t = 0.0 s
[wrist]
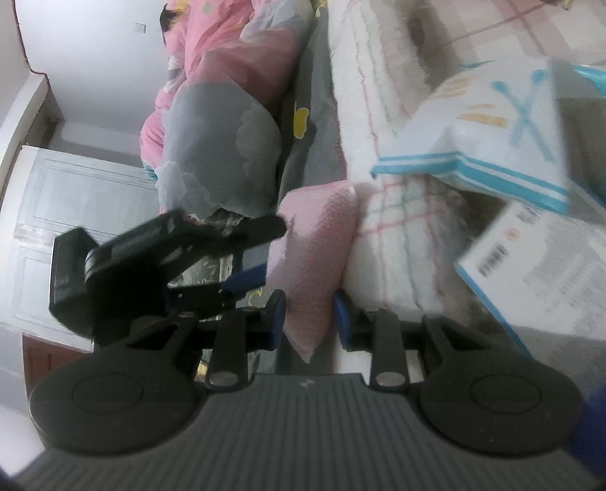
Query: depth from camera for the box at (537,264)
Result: roughly 0.090 meters
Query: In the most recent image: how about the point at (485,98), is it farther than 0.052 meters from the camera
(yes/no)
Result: yes
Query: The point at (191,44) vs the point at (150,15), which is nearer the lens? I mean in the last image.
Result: the point at (191,44)
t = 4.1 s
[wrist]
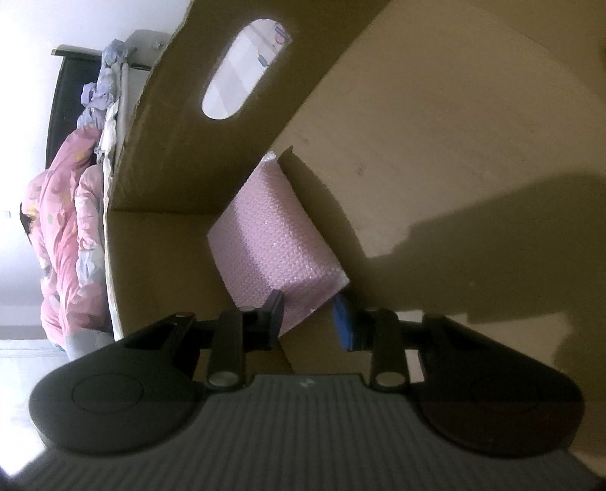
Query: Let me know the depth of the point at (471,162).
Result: roughly 0.093 meters
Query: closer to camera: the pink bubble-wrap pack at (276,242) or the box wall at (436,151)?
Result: the box wall
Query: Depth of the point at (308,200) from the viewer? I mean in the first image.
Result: roughly 0.170 meters
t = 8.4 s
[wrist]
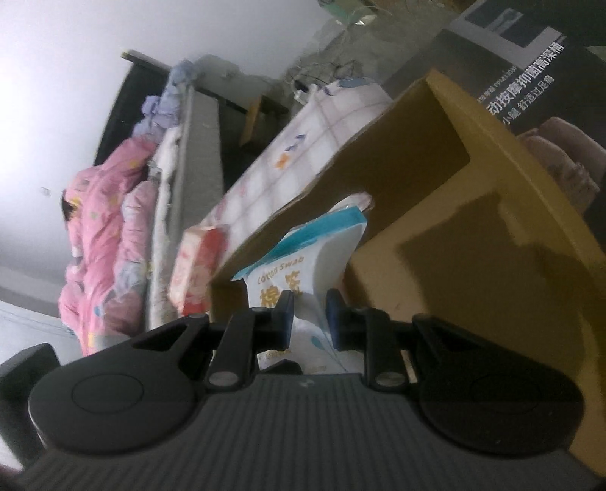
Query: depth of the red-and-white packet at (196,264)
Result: roughly 0.489 meters
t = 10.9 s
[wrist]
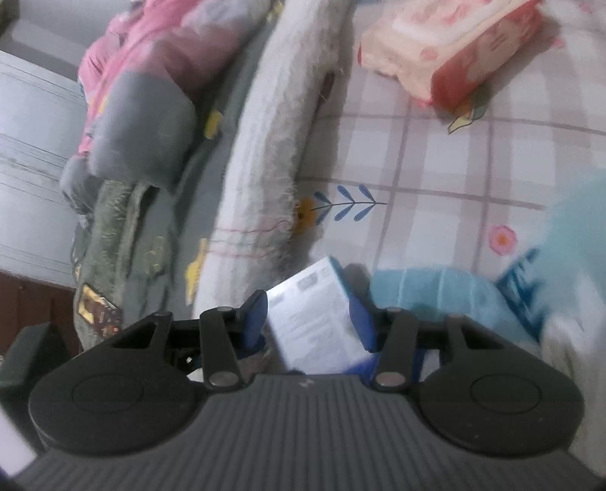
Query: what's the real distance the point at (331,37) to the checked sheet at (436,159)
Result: roughly 0.197 meters
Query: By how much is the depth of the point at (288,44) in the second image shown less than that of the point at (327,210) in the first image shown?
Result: 0.035 meters
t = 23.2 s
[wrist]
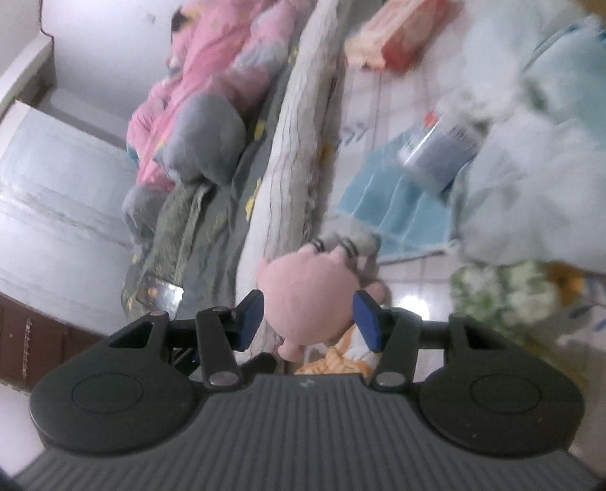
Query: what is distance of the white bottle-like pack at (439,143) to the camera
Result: roughly 0.177 meters
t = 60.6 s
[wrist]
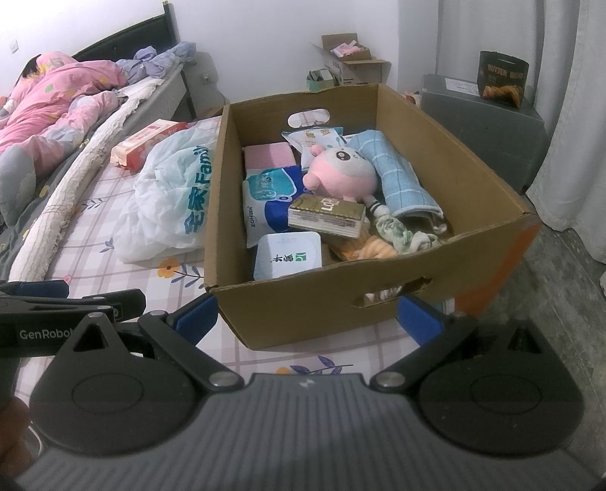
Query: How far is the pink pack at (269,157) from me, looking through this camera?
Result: roughly 0.452 meters
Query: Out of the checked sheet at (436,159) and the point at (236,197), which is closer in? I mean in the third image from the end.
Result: the checked sheet at (436,159)
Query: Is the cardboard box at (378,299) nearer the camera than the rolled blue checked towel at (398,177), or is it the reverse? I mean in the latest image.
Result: the cardboard box
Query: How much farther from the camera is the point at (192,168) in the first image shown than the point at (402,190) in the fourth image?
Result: 0.082 meters
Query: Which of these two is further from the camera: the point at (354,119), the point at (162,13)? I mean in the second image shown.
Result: the point at (162,13)
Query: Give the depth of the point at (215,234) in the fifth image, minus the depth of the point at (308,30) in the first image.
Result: 0.155 meters
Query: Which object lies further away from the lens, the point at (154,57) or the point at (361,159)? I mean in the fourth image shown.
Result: the point at (154,57)
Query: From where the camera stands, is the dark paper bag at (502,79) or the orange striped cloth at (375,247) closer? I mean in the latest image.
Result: the orange striped cloth
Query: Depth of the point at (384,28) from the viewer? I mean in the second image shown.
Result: roughly 0.113 meters
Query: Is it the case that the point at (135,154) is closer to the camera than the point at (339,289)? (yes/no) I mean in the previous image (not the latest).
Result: no
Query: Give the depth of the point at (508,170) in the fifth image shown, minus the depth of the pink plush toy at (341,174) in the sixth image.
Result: -0.199 meters
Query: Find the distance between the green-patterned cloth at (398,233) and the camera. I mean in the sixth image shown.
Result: roughly 0.271 meters
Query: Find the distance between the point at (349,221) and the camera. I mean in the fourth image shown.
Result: roughly 0.243 meters
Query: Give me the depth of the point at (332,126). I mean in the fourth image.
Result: roughly 0.277 meters
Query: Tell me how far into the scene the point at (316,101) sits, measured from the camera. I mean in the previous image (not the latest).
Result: roughly 0.411 meters
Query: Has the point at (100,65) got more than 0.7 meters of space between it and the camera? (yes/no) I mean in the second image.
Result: yes
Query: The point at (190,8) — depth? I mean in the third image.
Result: roughly 1.098 meters
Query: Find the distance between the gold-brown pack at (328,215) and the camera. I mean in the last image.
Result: roughly 0.274 meters
